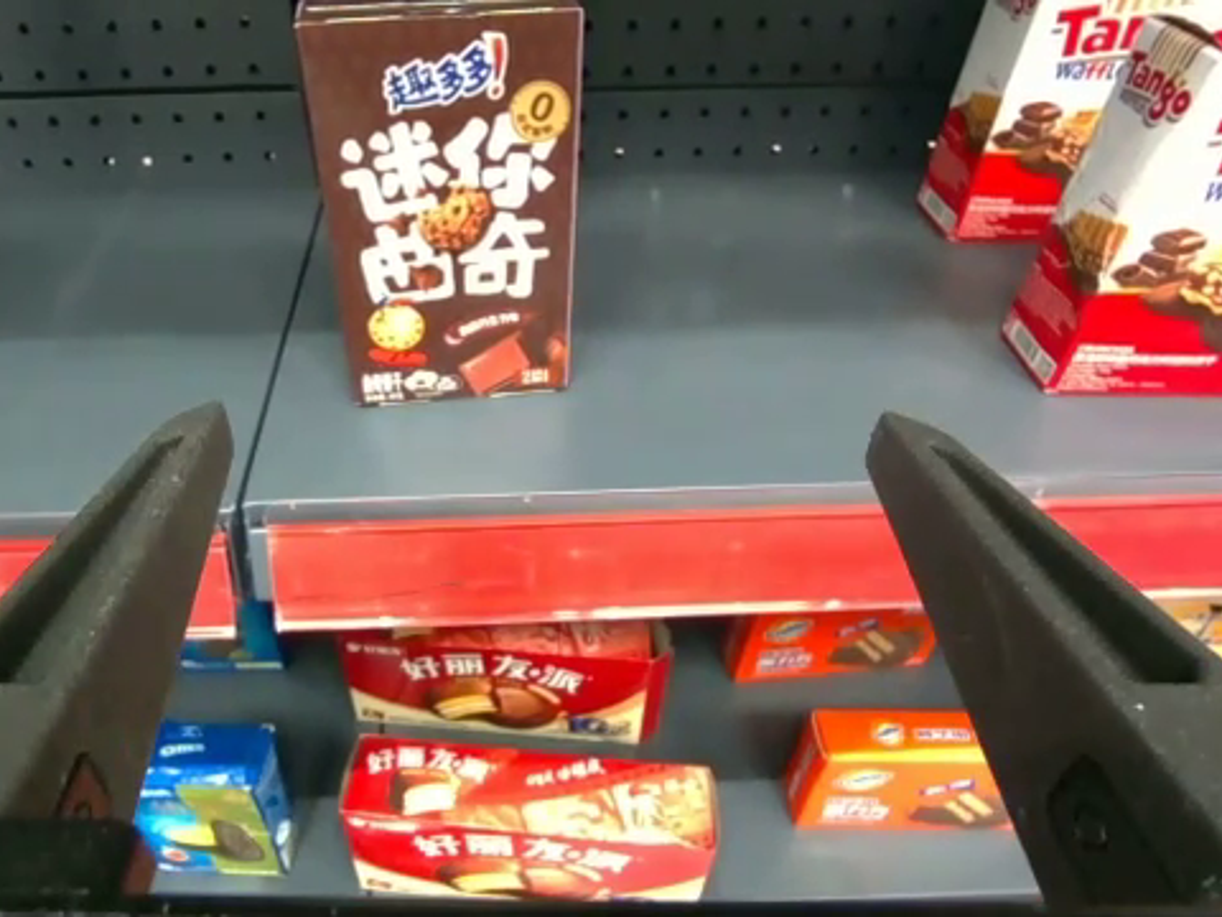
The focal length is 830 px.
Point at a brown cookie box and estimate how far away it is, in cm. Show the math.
Position in the image: (441, 199)
Endpoints: (324, 202), (576, 202)
Size in pixels = 576 − 324 = 252 px
Physical size ≈ 8.7 cm
Depth = focal length × physical size / size in pixels = 830 × 8.7 / 252 = 28.7 cm
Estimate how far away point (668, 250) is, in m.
0.434
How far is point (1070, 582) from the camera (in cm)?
8.8
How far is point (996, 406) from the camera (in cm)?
34.0
